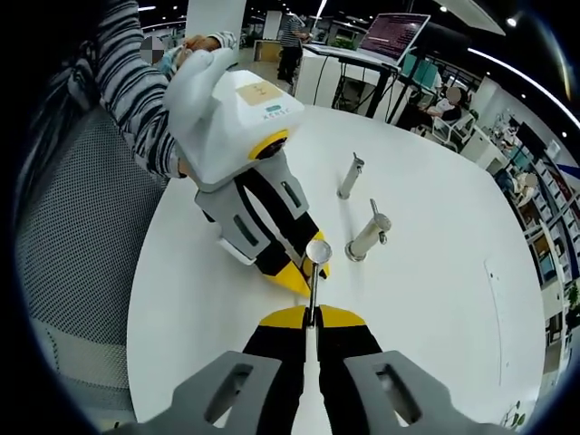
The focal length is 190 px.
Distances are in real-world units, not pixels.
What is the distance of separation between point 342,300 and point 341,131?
34.5cm

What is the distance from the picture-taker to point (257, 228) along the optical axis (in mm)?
142

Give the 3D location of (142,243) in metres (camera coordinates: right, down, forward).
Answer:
(-0.222, 0.030, 0.201)

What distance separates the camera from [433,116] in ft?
5.191

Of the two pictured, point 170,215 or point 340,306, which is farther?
point 170,215

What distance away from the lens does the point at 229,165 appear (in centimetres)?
9.6

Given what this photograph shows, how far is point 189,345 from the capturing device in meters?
0.130

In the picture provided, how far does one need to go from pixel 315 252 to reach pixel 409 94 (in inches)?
87.56

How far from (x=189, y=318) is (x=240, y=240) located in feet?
0.336

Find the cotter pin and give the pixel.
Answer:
(311, 292)

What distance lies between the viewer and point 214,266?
0.592 ft

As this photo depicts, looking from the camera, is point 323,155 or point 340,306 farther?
point 323,155

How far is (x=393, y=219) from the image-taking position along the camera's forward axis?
26.0 cm

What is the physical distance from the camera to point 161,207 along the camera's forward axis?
20.6 cm

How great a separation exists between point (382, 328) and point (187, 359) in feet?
0.660

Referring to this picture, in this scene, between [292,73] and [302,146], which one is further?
[292,73]

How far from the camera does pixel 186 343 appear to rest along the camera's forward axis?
13.0 cm

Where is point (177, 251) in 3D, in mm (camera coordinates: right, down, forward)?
(-138, 33, 181)
